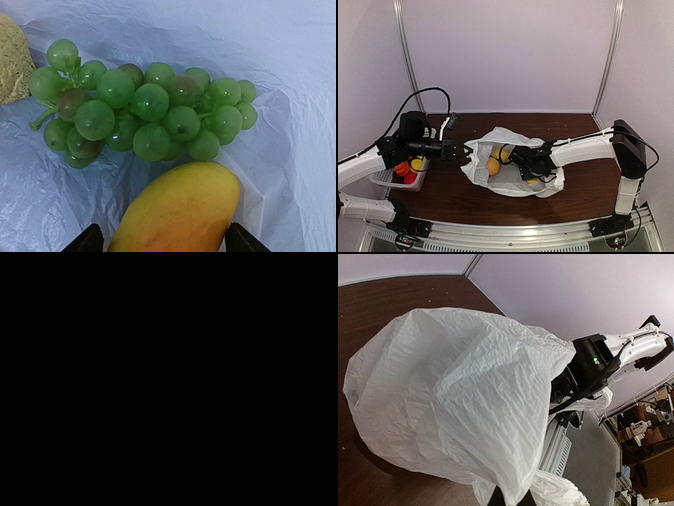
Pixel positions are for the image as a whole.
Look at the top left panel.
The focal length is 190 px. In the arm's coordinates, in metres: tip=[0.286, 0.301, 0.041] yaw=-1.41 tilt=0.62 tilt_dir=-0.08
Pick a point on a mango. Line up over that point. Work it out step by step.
Mango: at (176, 209)
Going straight down, the gripper lands at: (164, 236)
Gap right in the image ≈ 0.004 m
Gap up in the image ≈ 0.018 m
Image right, in the arm's axes = (cos(yaw), sin(yaw)) = (cos(-1.41), sin(-1.41)) = (0.160, -0.987)
Image up, in the arm's axes = (-sin(yaw), cos(yaw)) = (0.987, 0.160)
Move = gap right · image right + gap up · image up = 0.004 · (0.160, -0.987) + 0.018 · (0.987, 0.160) = (0.018, -0.001) m
Target = tip + move = (0.286, 0.301) + (0.018, -0.001) = (0.304, 0.300) m
Distance to move = √(0.018² + (-0.001)²) = 0.018 m
Lined up before moving (within 0.02 m)? 0.018 < 0.02, so yes
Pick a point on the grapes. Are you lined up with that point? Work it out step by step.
Grapes: at (147, 112)
Going straight down, the gripper lands at: (164, 236)
Gap right in the image ≈ -0.009 m
Gap up in the image ≈ 0.063 m
Image right, in the arm's axes = (cos(yaw), sin(yaw)) = (cos(-1.41), sin(-1.41)) = (0.160, -0.987)
Image up, in the arm's axes = (-sin(yaw), cos(yaw)) = (0.987, 0.160)
Move = gap right · image right + gap up · image up = -0.009 · (0.160, -0.987) + 0.063 · (0.987, 0.160) = (0.061, 0.019) m
Target = tip + move = (0.286, 0.301) + (0.061, 0.019) = (0.347, 0.320) m
Distance to move = √(0.061² + 0.019²) = 0.064 m
Lined up (within 0.02 m)? 0.064 ≥ 0.02, so no
